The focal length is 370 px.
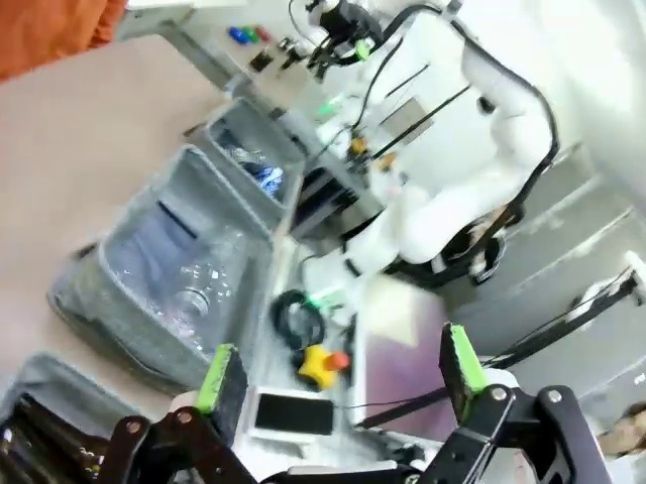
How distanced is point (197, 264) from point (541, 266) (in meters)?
3.457

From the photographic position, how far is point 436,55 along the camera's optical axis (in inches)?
102.18

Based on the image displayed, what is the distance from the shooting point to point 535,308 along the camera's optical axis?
2.917 metres

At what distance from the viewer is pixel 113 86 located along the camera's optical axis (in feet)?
1.835

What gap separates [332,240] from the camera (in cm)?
266.0

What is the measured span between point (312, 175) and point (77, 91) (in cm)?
178.0

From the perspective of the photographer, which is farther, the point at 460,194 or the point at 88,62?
the point at 460,194

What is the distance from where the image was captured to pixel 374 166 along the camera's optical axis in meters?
2.253

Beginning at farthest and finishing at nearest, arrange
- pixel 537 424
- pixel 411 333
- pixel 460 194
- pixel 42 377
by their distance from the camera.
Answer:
pixel 411 333, pixel 460 194, pixel 42 377, pixel 537 424

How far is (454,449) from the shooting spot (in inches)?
2.88

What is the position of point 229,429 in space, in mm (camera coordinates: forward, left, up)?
(102, 30, -57)

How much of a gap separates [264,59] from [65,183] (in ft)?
5.179

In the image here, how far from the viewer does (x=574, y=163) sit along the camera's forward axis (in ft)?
11.374

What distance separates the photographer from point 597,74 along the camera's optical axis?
1970 millimetres

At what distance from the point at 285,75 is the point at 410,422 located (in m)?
1.896

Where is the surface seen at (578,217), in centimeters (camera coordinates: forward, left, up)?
(311.9, -262.4, 32.1)

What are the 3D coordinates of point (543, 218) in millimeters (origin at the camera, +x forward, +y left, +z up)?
(3418, -2345, 323)

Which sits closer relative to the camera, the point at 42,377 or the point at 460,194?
the point at 42,377

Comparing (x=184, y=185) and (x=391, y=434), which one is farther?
(x=391, y=434)

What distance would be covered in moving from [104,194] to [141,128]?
0.634ft

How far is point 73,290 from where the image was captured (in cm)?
29.5

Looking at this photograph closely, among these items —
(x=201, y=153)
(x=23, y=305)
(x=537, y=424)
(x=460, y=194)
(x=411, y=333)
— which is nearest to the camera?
(x=537, y=424)

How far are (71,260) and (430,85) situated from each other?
9.801ft
